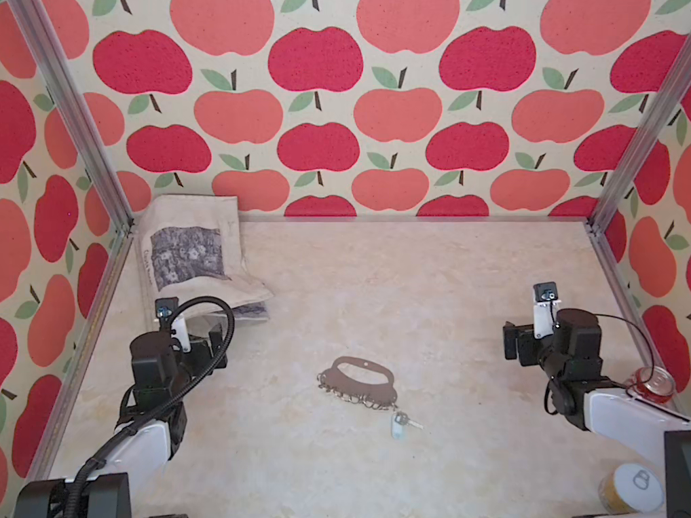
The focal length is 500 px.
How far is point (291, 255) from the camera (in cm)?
118.5
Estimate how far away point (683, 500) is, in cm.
46.0
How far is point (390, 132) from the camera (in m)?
1.115
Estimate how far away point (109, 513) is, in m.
0.441
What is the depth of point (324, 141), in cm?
111.8
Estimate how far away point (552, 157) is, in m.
1.153
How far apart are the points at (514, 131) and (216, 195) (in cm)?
70.8
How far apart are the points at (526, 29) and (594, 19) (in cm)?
11.8
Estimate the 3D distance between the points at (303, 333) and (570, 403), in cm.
52.4
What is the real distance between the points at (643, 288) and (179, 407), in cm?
100.1
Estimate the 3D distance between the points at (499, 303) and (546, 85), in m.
0.463
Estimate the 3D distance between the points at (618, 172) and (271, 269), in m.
0.826
